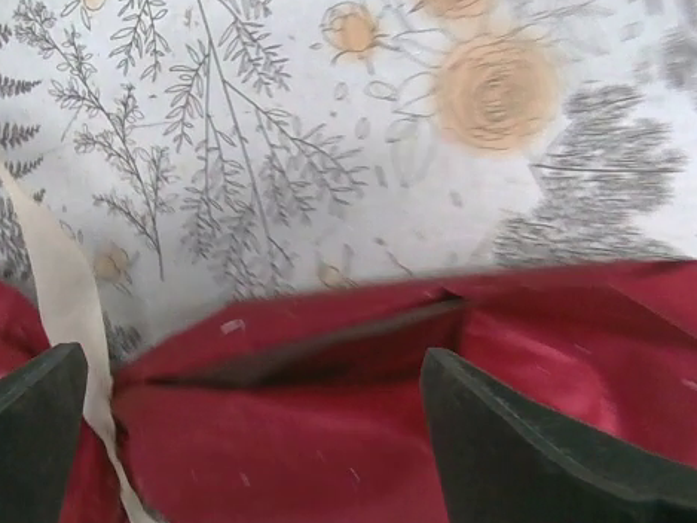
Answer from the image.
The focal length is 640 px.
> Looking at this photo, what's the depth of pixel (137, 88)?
Around 24.1 centimeters
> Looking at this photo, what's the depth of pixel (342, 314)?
Around 21.7 centimeters
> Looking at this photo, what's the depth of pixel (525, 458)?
Around 9.6 centimeters
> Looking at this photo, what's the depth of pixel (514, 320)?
Around 20.9 centimeters
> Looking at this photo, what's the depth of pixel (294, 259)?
Around 25.0 centimeters
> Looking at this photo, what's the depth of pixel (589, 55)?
Around 23.1 centimeters
